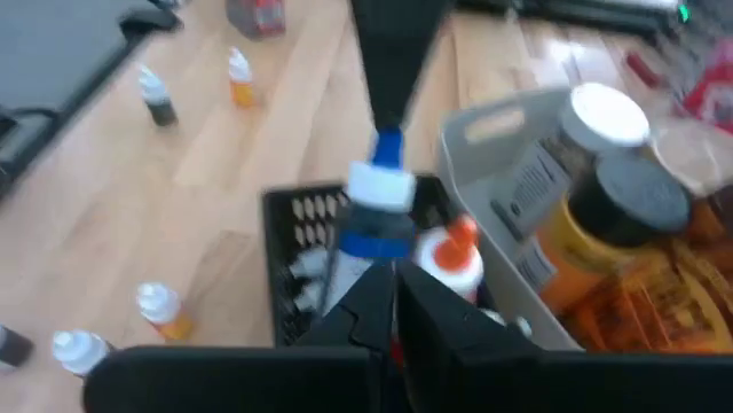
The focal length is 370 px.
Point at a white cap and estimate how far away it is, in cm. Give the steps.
Position in the image: (380, 187)
Endpoints: (348, 181), (414, 195)
Size in the image = sqrt((414 - 348)**2 + (195 - 181)**2) = 67 px
Physical size ~ 2.7 cm
Depth = focal length * physical size / size in the image = 370 * 2.7 / 67 = 14.9 cm
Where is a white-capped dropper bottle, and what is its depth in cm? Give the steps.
Position in the image: (241, 72)
Endpoints: (238, 49), (244, 107)
Size in the image = sqrt((244 - 238)**2 + (107 - 49)**2) = 58 px
Physical size ~ 5.0 cm
Depth = focal length * physical size / size in the image = 370 * 5.0 / 58 = 31.9 cm
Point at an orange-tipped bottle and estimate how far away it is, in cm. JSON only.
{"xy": [447, 254], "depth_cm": 15.0}
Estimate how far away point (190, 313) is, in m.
0.225
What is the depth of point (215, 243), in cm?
25.5
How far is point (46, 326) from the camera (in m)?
0.212
